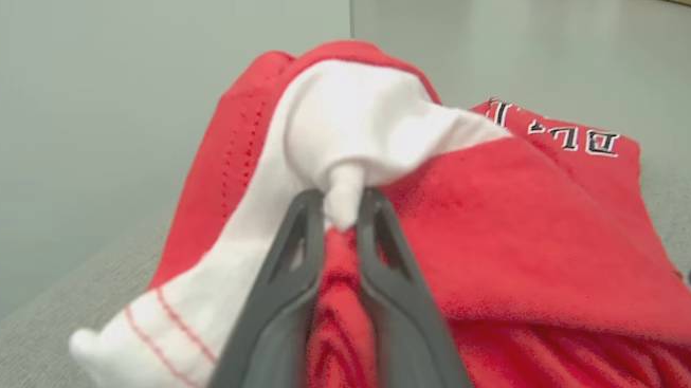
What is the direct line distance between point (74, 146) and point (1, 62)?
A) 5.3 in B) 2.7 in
A
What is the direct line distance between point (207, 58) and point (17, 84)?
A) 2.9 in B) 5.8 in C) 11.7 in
C
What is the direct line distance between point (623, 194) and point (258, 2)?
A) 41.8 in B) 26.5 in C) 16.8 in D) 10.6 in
B
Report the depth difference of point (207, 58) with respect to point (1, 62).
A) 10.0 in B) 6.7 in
A
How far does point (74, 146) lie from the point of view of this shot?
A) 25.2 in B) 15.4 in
A
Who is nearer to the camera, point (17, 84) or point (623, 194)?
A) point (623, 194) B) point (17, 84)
A
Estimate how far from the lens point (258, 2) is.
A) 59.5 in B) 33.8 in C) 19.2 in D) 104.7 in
B
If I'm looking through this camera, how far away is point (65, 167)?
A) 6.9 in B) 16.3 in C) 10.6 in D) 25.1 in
D
